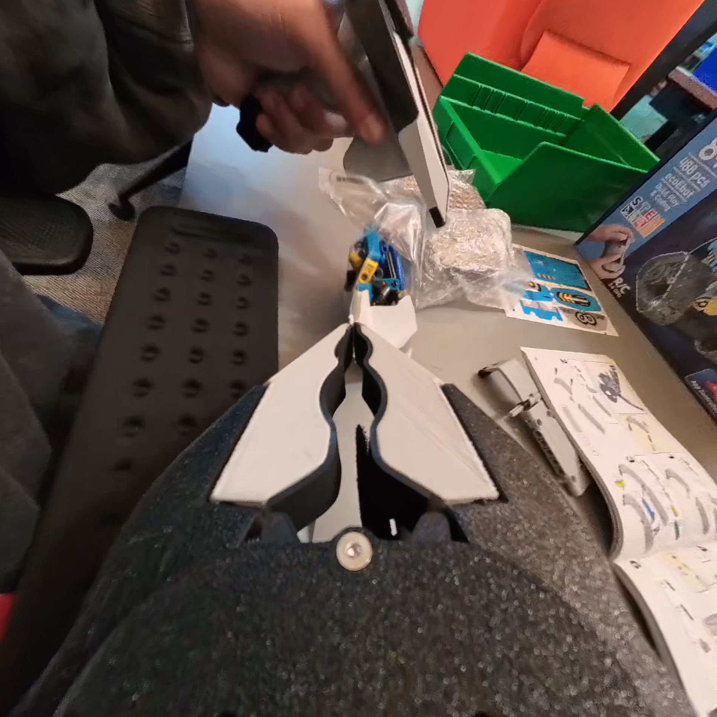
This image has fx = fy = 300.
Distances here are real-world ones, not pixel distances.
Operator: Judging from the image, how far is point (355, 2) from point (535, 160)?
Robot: 0.277 metres.
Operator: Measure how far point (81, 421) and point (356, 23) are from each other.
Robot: 0.235 metres.
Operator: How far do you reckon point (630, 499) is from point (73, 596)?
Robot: 0.333 metres.
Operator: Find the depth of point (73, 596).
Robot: 0.119 metres.
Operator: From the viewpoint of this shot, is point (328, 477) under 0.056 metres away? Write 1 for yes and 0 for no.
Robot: 0
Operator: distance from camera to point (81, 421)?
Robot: 0.146 metres.
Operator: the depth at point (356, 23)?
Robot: 0.147 metres.
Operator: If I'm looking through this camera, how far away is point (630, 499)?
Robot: 0.226 metres.
